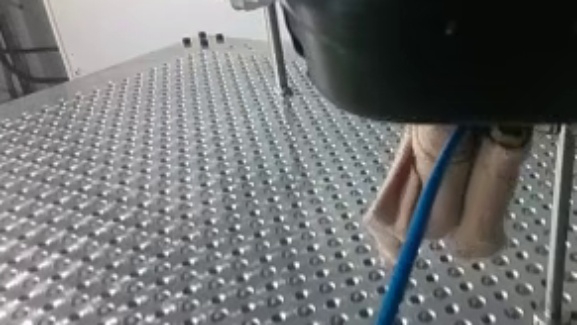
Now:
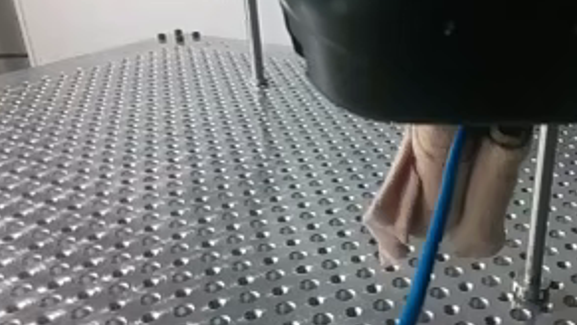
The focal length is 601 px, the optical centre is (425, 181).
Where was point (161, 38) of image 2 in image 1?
[186, 42]
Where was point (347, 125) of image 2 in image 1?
[371, 137]
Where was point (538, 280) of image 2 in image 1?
[559, 314]
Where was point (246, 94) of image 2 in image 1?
[271, 104]
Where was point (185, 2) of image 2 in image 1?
out of view
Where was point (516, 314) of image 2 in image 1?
out of view
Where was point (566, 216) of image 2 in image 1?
out of view
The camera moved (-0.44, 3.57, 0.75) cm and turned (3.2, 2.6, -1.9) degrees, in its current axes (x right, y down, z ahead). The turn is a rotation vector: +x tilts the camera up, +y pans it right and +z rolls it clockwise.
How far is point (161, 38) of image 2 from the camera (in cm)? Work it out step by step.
Match in image 1: (186, 42)
Lens distortion: small
With the camera's turn undone = (186, 42) rotated by (-3.2, -2.6, 1.9) degrees = (161, 66)
Disparity in y = 66 - 38 = 28 px
Pixels from centre = 66 - 181 = -115 px
Depth = (focal length * move down - pixels from centre * move ahead) / disparity = (601 * 3.57 - (-115) * 0.75) / 28 = (2145.57 - (-86.25)) / 28 = 2231.82 / 28 = 79.7 cm
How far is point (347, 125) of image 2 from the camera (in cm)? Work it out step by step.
Match in image 1: (371, 137)
Lens distortion: small
With the camera's turn undone = (371, 137) rotated by (-3.2, -2.6, 1.9) degrees = (344, 168)
Disparity in y = 168 - 125 = 43 px
Pixels from centre = 168 - 181 = -13 px
Depth = (focal length * move down - pixels from centre * move ahead) / disparity = (601 * 3.57 - (-13) * 0.75) / 43 = (2145.57 - (-9.75)) / 43 = 2155.32 / 43 = 50.1 cm
